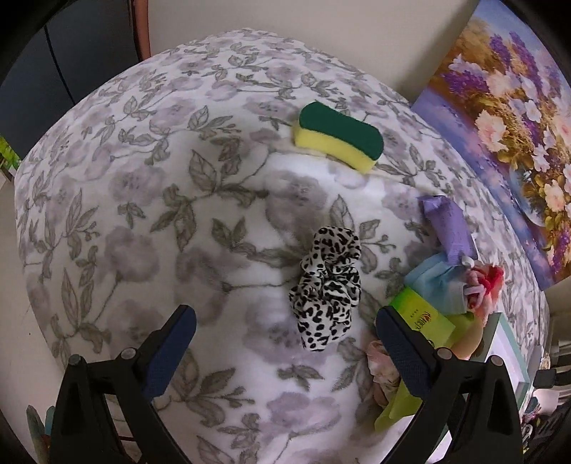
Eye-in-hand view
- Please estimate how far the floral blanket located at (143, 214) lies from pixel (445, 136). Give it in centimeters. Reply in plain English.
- The floral blanket located at (143, 214) and pixel (445, 136) are 50.4 centimeters apart.
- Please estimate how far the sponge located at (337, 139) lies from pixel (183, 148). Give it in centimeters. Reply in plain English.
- The sponge located at (337, 139) and pixel (183, 148) are 16.4 centimeters apart.
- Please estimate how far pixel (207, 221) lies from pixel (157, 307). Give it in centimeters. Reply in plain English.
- Pixel (207, 221) and pixel (157, 307) are 8.7 centimeters apart.
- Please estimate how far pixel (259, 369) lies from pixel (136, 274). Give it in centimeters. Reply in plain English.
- Pixel (259, 369) and pixel (136, 274) are 13.1 centimeters apart.
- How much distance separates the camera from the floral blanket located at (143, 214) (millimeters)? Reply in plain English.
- The depth of the floral blanket located at (143, 214) is 175 millimeters.
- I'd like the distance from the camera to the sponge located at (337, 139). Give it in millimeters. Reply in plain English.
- The sponge located at (337, 139) appears at a camera distance of 198 millimeters.
